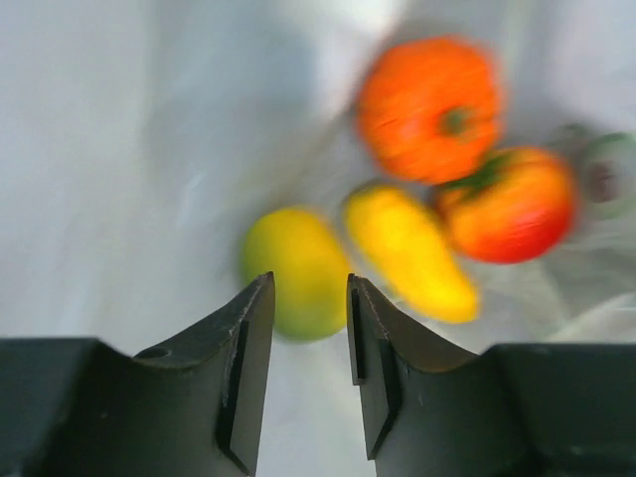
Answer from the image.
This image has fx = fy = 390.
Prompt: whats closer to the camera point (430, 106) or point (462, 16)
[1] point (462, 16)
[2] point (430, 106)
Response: [2]

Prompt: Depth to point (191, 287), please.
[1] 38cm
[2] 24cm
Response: [2]

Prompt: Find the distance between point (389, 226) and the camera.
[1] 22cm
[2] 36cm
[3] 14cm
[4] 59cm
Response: [1]

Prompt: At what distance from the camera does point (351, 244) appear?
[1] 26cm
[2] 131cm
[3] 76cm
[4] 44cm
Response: [1]

